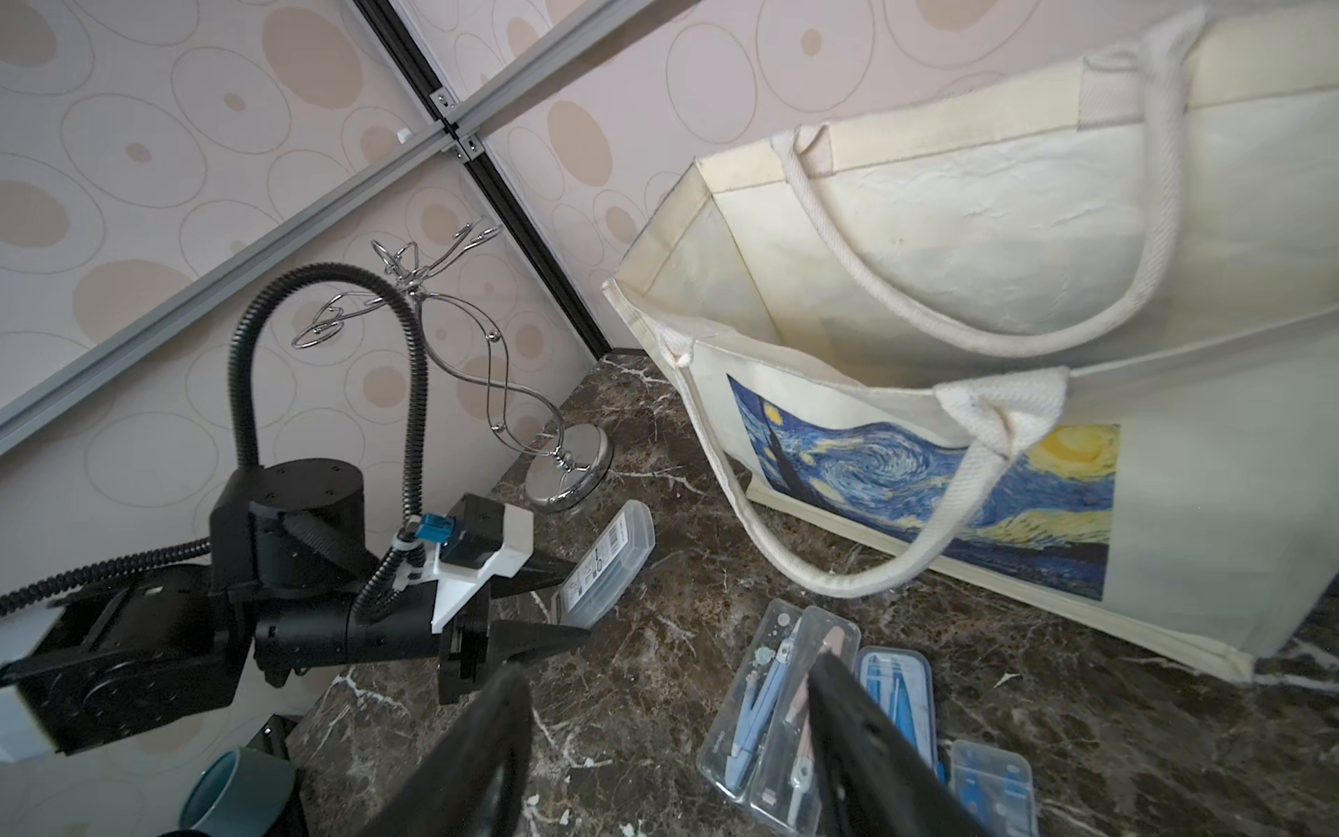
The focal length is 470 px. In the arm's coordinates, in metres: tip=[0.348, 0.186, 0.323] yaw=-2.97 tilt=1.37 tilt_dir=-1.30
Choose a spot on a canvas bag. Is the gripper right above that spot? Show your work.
Canvas bag: at (1195, 522)
Going straight down, the gripper lands: below the image
Offset right in the image ~ 0.180 m
Offset up in the image ~ 0.089 m
Image right, in the arm's axes = (cos(yaw), sin(yaw)) = (cos(-2.97), sin(-2.97)) = (-0.985, -0.171)
Image up, in the arm's axes = (-sin(yaw), cos(yaw)) = (0.171, -0.985)
Move = offset right * image right + offset up * image up = 0.180 * (-0.985, -0.171) + 0.089 * (0.171, -0.985) = (-0.162, -0.118) m
New position = tip + move = (0.348, 0.186) + (-0.162, -0.118) = (0.186, 0.068) m
Distance to move = sqrt((-0.162)**2 + (-0.118)**2) = 0.200 m
Lined up (within 0.02 m)? 0.200 >= 0.02, so no
